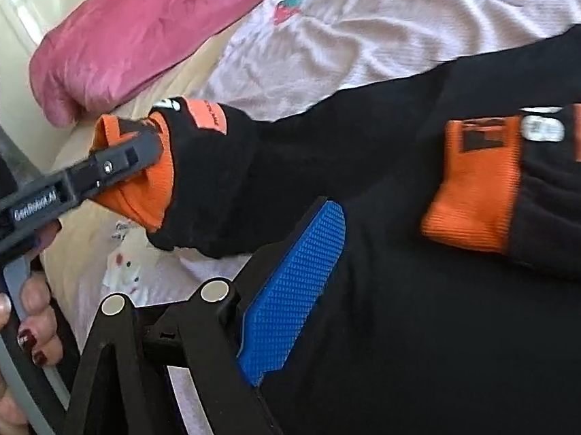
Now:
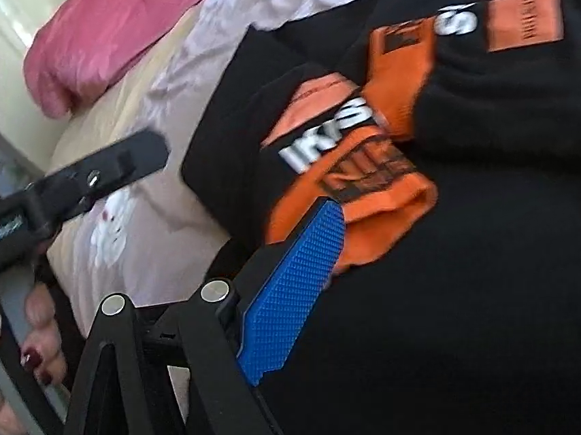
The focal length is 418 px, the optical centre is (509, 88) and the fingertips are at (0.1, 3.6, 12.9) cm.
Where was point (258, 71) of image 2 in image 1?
[309, 145]
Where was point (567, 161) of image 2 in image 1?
out of view
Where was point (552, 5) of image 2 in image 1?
out of view
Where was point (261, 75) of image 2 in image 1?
[313, 150]
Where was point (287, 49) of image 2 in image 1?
[342, 125]
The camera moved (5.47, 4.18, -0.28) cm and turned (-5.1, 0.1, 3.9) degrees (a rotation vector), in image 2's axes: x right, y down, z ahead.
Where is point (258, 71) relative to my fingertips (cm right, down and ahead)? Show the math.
In image 1: (309, 145)
Lens distortion: too large to triangulate
Depth by eye ≈ 29.1 cm
Right of the camera ≈ -20.2 cm
Down from the camera ≈ -1.4 cm
Offset = (right, down, depth) − fingertips = (-20.2, -1.4, 29.1) − (0.1, 3.6, 12.9) = (-20.3, -5.0, 16.2) cm
Is that point where the fingertips would close? no
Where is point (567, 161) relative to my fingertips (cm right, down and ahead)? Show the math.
In image 1: out of view, so can't triangulate
Depth by eye ≈ 18.5 cm
Right of the camera = (x − centre x) × depth / focal length = (567 − 509) × 18.5 / 418 = 2.6 cm
Down from the camera = (y − centre y) × depth / focal length = (161 − 88) × 18.5 / 418 = 3.2 cm
Offset = (right, down, depth) − fingertips = (2.6, 3.2, 18.5) − (0.1, 3.6, 12.9) = (2.5, -0.4, 5.6) cm
Is that point where the fingertips would close? no
